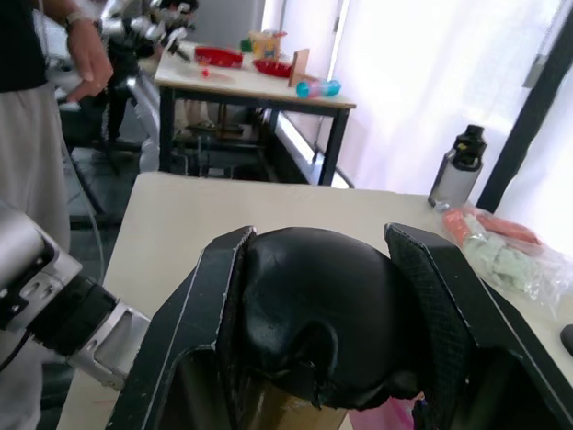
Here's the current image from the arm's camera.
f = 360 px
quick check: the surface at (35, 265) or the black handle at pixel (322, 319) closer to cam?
the black handle at pixel (322, 319)

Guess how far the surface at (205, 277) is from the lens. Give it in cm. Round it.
roughly 7 cm

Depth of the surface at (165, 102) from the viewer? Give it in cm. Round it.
roughly 135 cm

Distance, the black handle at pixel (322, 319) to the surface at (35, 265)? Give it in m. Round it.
roughly 0.30 m

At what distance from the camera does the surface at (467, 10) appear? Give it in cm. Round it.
roughly 109 cm

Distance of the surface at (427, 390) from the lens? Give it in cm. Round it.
roughly 7 cm

